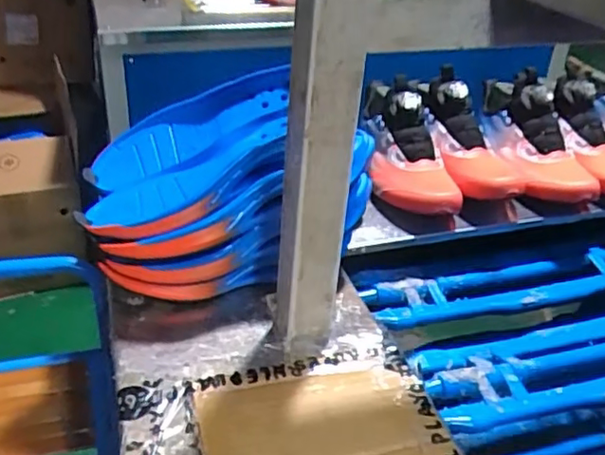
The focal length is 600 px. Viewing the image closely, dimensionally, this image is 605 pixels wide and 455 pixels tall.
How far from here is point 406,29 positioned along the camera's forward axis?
0.39m

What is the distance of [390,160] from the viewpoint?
76.3 cm

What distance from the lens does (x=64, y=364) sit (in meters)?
0.78

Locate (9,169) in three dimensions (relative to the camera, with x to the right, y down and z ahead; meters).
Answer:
(-0.790, -0.155, 1.582)

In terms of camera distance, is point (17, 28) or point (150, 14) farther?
point (17, 28)

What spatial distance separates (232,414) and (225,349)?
75mm

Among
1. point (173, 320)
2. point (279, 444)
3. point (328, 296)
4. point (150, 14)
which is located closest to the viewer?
point (279, 444)

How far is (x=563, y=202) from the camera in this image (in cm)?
73.6

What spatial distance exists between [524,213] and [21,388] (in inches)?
25.99

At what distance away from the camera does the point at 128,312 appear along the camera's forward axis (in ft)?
1.85

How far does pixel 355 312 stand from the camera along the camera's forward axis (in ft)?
1.92

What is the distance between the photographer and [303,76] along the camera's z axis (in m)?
0.43

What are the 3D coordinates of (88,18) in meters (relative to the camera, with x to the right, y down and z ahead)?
(-0.747, -0.729, 2.053)

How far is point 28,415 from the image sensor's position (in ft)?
2.33

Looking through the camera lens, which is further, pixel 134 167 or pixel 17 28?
pixel 17 28

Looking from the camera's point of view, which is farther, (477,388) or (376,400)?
(477,388)

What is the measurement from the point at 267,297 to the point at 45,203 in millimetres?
1209

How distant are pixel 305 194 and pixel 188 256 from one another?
0.14 metres

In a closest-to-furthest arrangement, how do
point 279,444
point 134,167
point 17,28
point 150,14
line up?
point 279,444, point 134,167, point 150,14, point 17,28

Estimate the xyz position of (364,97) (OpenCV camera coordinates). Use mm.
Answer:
(89, -187, 868)

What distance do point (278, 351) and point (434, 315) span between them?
0.23 metres

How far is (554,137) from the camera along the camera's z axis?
78.5 centimetres

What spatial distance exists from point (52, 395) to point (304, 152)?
1.670 feet
